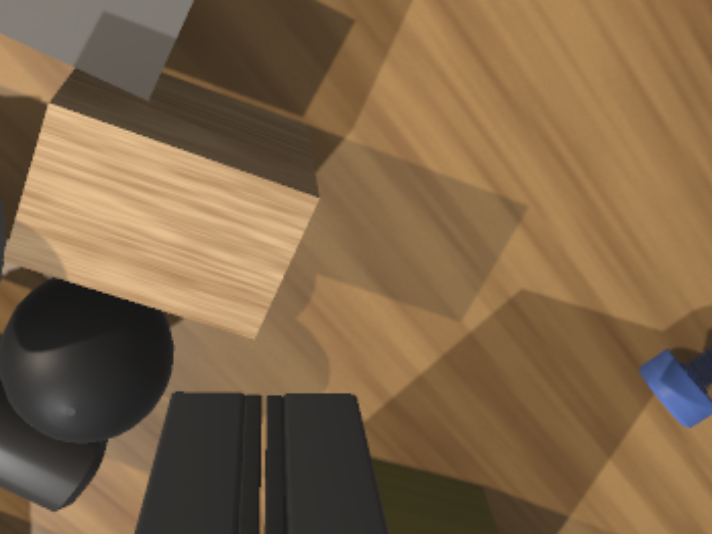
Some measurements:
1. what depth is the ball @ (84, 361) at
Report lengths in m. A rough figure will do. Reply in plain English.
Estimated at 0.16 meters.
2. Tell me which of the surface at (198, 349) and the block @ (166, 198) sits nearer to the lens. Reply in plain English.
It's the block @ (166, 198).
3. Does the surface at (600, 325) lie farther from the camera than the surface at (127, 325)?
yep
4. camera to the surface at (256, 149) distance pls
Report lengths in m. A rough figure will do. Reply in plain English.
0.15 meters or so.
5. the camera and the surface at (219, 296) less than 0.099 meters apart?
nope
